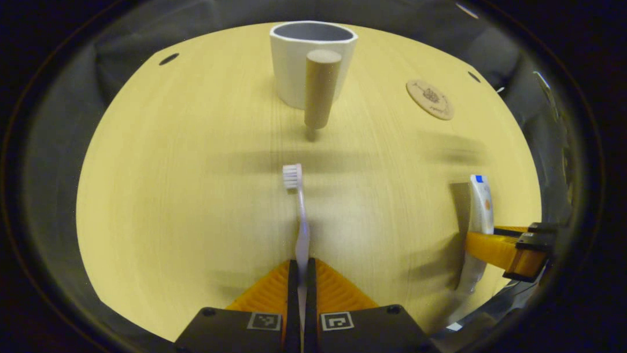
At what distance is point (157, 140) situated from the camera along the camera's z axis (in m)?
0.192

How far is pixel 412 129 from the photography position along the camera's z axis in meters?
0.219

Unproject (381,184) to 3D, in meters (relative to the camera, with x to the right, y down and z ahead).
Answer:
(0.073, 0.009, 0.191)

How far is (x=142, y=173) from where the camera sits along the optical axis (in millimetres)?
173

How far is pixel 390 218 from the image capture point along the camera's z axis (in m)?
0.178

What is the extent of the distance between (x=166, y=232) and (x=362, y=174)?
0.764ft

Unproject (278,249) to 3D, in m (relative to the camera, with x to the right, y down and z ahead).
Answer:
(-0.032, 0.076, 0.157)

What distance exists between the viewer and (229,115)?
0.208m

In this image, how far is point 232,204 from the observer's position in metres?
0.171

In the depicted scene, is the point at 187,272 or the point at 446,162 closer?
the point at 187,272

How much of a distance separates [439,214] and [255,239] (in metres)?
0.207

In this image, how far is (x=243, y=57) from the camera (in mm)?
250

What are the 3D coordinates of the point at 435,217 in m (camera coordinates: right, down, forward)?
(0.144, 0.052, 0.178)

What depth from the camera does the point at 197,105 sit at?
213 millimetres

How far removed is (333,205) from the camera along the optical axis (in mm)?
178

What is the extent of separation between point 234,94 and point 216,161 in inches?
4.68

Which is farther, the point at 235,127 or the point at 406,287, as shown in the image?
the point at 235,127

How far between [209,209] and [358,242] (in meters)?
0.156

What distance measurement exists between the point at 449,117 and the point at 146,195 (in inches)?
18.22

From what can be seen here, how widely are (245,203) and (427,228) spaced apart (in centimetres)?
20.0
